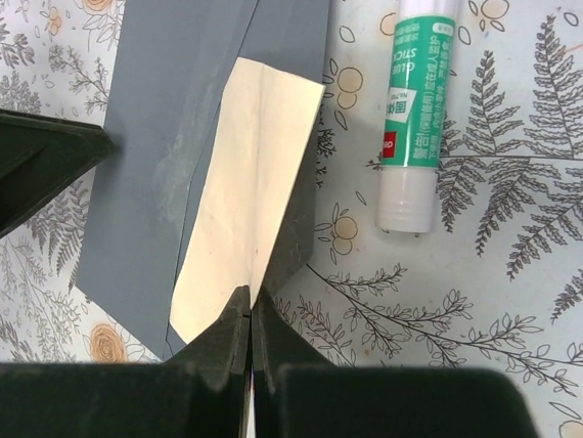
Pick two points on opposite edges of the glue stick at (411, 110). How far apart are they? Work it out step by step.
Actual size ≈ 1.9 cm
Edge pixels: (387, 108), (444, 115)
Size in the image = √((444 − 387)² + (115 − 108)²) = 57 px
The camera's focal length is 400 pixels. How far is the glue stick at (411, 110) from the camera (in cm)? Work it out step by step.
Depth = focal length × actual size ÷ size in the image = 400 × 1.9 ÷ 57 = 13.3 cm
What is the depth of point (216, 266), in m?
0.184
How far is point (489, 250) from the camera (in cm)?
14.1
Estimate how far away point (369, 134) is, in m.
0.160
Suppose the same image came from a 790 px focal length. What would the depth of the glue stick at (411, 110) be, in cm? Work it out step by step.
Depth = focal length × actual size ÷ size in the image = 790 × 1.9 ÷ 57 = 26.3 cm
